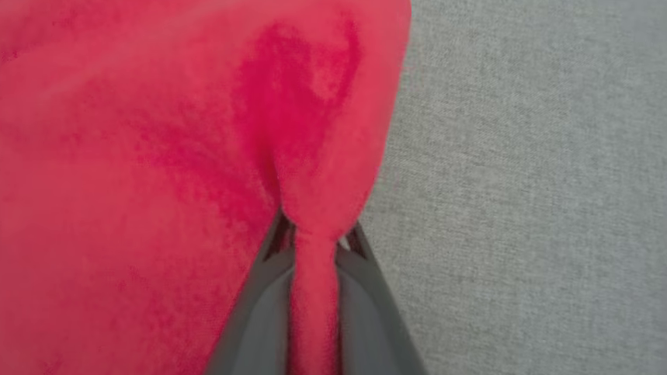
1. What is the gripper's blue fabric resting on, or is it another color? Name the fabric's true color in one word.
Red
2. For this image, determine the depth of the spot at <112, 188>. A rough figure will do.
Approximately 5 inches.
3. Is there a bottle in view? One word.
No
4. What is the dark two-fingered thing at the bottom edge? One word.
Gripper
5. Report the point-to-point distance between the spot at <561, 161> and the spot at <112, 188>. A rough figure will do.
It's about 8 inches.
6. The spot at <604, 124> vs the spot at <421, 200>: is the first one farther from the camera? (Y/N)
Y.
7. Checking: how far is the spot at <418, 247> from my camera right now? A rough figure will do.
The spot at <418, 247> sits about 6 inches away.
